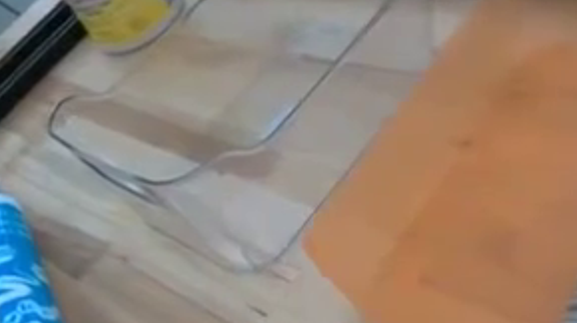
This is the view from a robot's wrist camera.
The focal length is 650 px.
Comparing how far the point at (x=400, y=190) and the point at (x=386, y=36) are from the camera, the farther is the point at (x=386, y=36).
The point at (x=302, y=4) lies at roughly 0.620 m from the camera.
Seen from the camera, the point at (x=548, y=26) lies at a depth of 0.478 m.
